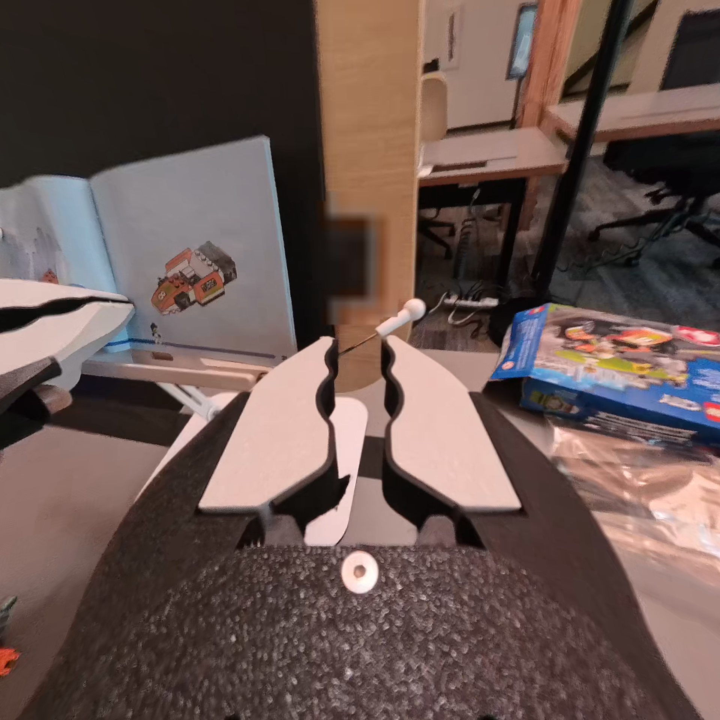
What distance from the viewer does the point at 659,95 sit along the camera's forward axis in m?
1.364

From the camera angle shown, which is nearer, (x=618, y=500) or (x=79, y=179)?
(x=79, y=179)

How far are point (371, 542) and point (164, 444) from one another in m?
0.274

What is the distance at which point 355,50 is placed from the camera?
123mm

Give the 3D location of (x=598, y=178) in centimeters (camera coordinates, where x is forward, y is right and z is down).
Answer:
(286.4, 225.9, -172.3)

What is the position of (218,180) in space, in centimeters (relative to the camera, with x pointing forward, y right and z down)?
(15.2, -7.1, -9.0)

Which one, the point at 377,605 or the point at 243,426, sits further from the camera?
the point at 243,426

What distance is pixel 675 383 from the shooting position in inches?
10.86

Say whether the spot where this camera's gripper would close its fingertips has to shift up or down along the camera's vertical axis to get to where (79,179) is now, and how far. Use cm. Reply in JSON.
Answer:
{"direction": "up", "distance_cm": 9.6}

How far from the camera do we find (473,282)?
1821mm

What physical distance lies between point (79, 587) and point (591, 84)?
1.446 m

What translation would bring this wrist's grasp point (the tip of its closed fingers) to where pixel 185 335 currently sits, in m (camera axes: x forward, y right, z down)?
(0.044, -0.109, -0.007)

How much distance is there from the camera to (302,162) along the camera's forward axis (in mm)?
142

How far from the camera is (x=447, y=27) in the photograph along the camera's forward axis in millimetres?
4594

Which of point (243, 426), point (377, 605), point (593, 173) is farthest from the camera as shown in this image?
point (593, 173)

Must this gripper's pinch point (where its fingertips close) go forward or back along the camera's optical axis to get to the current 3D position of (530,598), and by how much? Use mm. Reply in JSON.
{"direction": "back", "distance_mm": 98}

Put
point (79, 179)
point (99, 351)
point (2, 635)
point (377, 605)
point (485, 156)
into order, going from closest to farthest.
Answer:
point (377, 605), point (79, 179), point (99, 351), point (2, 635), point (485, 156)

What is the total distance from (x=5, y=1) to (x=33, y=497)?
42.3cm

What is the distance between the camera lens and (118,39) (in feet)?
0.480

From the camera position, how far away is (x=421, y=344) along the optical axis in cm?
149.9

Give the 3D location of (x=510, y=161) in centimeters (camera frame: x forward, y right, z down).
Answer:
(120.9, 60.3, -79.6)

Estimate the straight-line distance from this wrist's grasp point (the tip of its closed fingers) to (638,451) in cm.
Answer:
28.3

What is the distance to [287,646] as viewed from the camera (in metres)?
0.042

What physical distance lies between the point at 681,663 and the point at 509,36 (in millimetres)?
6816

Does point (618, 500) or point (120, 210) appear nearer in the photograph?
point (120, 210)

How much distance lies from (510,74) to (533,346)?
2460mm

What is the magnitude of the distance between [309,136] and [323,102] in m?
0.014
